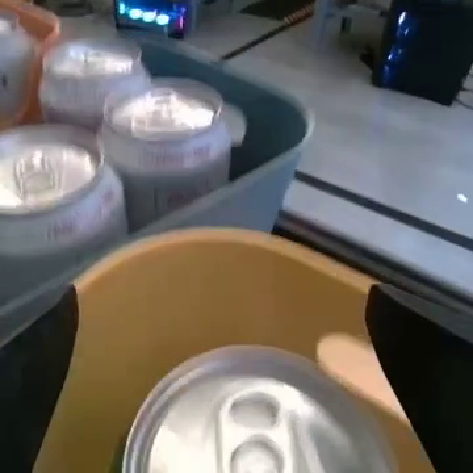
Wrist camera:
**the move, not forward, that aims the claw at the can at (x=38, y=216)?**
left 2.4 inches; up 0.4 inches

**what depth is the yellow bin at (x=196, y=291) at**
about 6.0 inches

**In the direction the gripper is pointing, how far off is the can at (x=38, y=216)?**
about 1.7 inches

